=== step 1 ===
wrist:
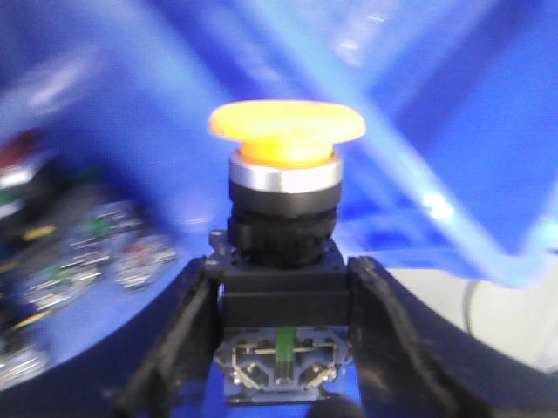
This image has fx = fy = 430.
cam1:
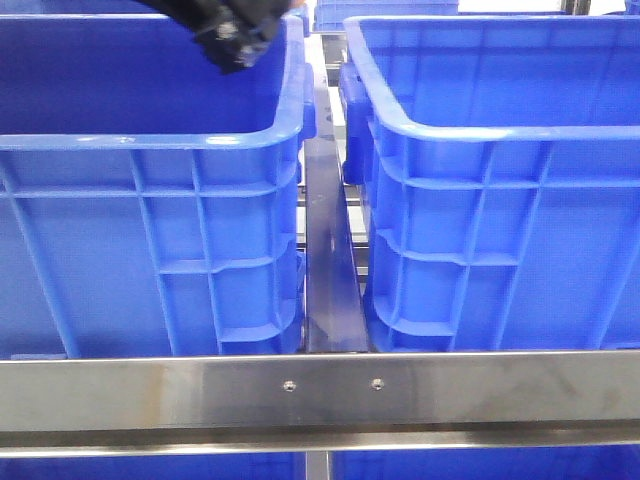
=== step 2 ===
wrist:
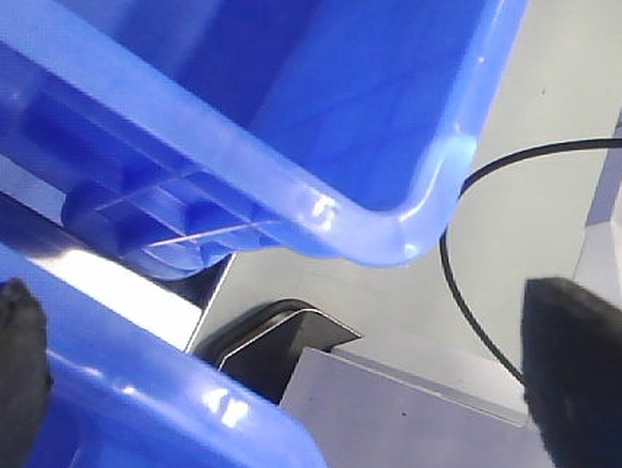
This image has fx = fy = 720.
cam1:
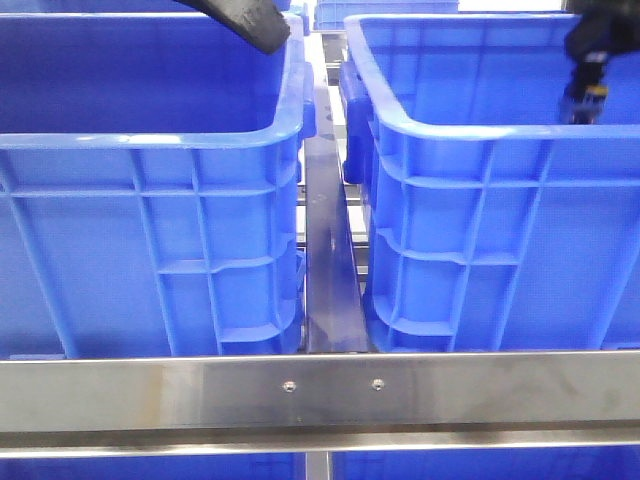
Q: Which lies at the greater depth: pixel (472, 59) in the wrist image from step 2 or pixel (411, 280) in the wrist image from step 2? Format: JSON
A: {"estimate": "pixel (411, 280) in the wrist image from step 2"}
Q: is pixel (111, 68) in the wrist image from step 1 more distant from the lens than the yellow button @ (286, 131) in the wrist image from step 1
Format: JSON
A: {"estimate": true}
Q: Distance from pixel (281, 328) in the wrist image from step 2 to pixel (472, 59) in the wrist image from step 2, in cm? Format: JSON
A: {"estimate_cm": 86.3}
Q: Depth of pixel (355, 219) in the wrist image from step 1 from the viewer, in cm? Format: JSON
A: {"estimate_cm": 24.7}
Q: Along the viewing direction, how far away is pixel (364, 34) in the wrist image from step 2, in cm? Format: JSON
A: {"estimate_cm": 31.2}
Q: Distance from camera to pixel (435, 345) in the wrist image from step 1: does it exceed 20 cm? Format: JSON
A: {"estimate": false}
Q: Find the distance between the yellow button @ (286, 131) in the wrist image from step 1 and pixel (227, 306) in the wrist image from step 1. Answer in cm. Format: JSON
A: {"estimate_cm": 4.4}
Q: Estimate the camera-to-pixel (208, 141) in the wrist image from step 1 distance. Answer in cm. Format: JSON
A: {"estimate_cm": 20.1}
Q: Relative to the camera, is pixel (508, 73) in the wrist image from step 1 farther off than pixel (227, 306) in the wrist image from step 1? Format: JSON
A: {"estimate": true}
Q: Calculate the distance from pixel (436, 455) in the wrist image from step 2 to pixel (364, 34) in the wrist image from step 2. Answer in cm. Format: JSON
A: {"estimate_cm": 44.1}
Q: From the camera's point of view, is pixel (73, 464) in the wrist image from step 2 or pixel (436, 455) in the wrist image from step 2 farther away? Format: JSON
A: {"estimate": "pixel (436, 455) in the wrist image from step 2"}
